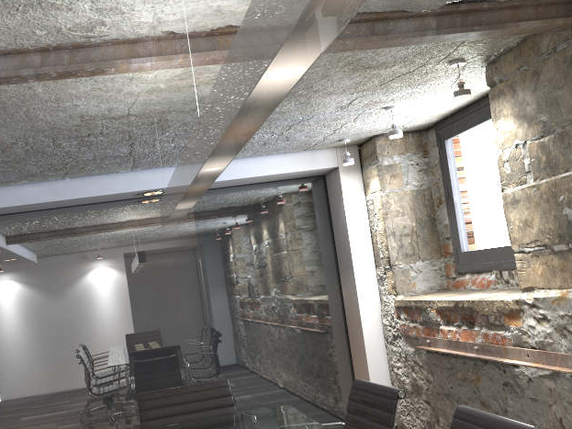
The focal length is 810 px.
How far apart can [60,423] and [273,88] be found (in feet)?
15.6

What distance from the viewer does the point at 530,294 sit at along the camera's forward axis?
3.63 meters

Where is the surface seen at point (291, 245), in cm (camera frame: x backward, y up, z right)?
(-594, -23, 4)

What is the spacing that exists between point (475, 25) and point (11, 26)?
1.56 meters

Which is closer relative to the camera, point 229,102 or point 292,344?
point 229,102

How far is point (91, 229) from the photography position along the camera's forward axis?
5.68 metres

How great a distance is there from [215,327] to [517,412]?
2.50 metres

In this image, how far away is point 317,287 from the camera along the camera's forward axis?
19.5ft

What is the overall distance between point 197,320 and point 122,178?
116 cm

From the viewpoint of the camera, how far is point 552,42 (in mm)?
3246

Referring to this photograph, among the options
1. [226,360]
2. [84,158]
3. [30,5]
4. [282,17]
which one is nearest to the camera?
[282,17]

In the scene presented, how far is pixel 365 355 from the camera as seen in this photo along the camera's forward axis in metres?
5.58

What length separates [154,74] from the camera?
122 inches

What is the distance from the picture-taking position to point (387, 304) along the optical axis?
547 centimetres

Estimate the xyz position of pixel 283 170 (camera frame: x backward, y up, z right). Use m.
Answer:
(-5.59, 0.30, -0.02)

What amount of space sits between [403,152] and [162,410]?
2409mm

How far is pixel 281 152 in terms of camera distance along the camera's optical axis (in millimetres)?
5527

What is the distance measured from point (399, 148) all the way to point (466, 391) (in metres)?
1.76

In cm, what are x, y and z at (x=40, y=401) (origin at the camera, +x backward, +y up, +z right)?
(-549, -129, -169)

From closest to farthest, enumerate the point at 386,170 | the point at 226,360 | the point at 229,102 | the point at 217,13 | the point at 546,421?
the point at 229,102 → the point at 217,13 → the point at 546,421 → the point at 386,170 → the point at 226,360

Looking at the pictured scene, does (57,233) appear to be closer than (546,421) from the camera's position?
No

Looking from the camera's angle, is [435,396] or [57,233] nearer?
[435,396]

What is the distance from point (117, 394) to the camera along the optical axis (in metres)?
5.59
